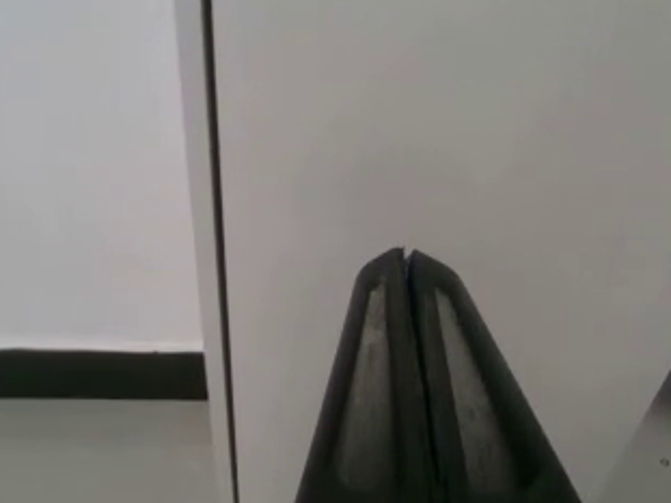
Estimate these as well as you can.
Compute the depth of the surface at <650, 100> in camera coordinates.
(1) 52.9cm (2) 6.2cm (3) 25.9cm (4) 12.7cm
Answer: (3) 25.9cm
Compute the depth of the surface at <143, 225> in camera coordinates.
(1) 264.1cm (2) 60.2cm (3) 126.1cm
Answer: (2) 60.2cm
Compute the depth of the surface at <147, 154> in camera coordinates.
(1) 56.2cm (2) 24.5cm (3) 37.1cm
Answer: (1) 56.2cm
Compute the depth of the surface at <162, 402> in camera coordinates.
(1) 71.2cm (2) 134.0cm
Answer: (1) 71.2cm
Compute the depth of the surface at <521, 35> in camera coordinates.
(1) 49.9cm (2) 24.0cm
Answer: (2) 24.0cm
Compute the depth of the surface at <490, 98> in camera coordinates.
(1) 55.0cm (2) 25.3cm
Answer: (2) 25.3cm
